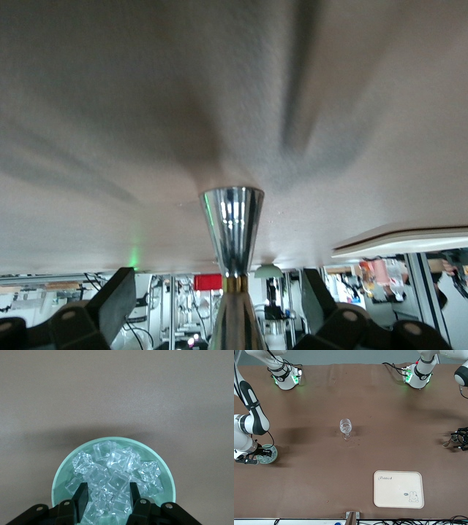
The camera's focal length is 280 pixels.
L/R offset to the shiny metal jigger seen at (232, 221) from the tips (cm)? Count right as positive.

0.8

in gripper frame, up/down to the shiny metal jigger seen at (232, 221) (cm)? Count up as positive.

3.7

